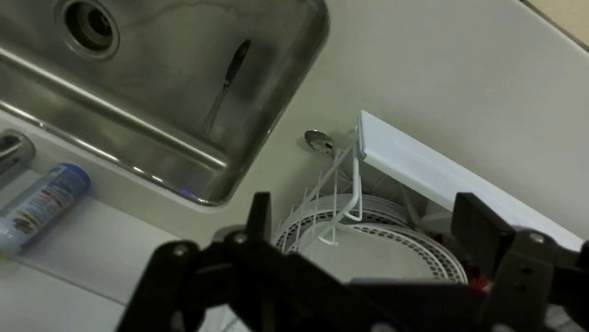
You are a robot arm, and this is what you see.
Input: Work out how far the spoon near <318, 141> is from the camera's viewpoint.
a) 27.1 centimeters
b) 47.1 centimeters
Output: b
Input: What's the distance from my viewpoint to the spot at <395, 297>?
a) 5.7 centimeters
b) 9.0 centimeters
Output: b
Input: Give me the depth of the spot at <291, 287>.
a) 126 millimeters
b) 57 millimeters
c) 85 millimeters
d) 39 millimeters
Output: c
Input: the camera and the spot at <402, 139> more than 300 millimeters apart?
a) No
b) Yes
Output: b
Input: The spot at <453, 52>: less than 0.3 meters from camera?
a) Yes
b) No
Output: b
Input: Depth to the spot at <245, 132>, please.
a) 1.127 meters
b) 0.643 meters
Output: b
